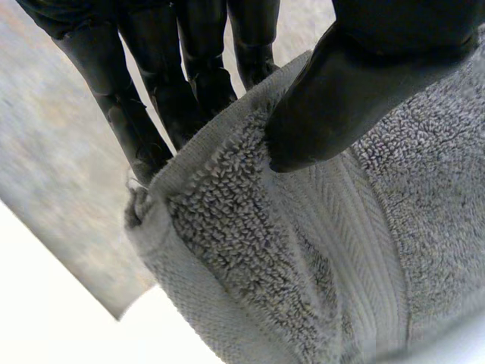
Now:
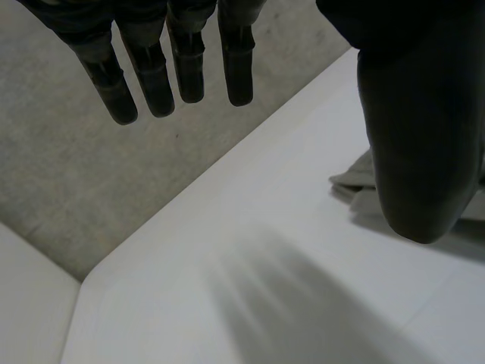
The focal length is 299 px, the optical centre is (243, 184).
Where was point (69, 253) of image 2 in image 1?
[110, 291]
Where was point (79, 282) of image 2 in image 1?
[115, 319]
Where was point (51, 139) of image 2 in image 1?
[108, 185]
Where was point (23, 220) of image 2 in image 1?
[74, 257]
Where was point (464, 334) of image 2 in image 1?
out of view
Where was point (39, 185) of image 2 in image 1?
[92, 225]
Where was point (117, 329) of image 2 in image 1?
out of view
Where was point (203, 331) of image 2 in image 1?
out of view
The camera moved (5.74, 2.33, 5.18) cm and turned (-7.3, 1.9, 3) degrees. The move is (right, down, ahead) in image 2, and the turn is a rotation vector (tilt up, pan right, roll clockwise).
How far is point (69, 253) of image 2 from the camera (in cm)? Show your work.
Match in image 1: (110, 291)
Lens distortion: small
Corrected for the turn = (110, 291) rotated by (7.3, -1.9, -3) degrees = (108, 258)
Disparity in x = 108 - 69 = 39 px
Pixels from centre = 108 - 243 = -135 px
Depth = (focal length * move right - pixels from centre * move ahead) / disparity = (299 * 5.74 - (-135) * 5.18) / 39 = (1716.26 - (-699.3)) / 39 = 2415.56 / 39 = 61.9 cm
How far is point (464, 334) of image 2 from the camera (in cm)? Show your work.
Match in image 1: out of view, so can't triangulate
Depth by eye ~ 16.4 cm
